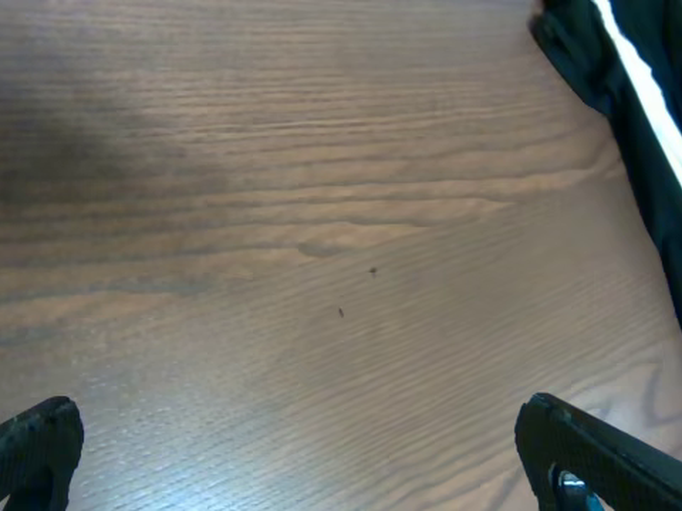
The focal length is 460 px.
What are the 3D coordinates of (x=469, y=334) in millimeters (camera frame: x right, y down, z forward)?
(92, 57, 342)

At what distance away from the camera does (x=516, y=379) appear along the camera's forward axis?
1.163 ft

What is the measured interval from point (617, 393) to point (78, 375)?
41.6 centimetres

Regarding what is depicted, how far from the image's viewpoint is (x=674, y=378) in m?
0.457

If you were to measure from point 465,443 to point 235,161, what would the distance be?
240 mm

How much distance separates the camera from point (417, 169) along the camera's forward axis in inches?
13.94

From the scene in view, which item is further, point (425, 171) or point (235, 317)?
point (425, 171)

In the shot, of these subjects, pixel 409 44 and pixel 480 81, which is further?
pixel 480 81

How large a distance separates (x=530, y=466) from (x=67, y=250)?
0.220 m

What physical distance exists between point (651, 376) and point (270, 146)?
39.9cm

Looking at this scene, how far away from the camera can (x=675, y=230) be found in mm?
486

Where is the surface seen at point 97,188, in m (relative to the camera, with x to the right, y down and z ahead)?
(-0.130, -0.036, 0.234)

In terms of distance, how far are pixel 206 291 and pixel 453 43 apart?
0.314m

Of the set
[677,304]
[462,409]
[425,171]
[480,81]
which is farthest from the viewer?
[677,304]

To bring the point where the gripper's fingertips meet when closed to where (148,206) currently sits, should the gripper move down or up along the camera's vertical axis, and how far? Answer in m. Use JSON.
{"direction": "up", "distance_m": 0.061}

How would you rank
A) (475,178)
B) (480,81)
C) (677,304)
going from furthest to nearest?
(677,304) > (480,81) > (475,178)

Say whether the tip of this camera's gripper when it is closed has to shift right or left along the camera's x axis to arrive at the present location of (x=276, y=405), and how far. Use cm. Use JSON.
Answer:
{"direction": "left", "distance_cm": 2.8}

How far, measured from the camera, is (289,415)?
10.21 inches

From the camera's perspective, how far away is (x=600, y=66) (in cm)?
48.9

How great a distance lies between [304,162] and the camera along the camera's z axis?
12.00 inches

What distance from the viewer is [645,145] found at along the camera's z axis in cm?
48.7

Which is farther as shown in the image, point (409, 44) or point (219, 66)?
point (409, 44)

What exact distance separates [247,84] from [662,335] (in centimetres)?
44.6

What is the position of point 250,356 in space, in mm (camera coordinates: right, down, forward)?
(-51, 57, 256)

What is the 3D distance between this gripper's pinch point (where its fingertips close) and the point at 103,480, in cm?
16.7

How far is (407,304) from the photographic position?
0.320 metres

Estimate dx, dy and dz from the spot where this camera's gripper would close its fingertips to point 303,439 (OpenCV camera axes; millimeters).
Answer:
(-13, 71, 166)
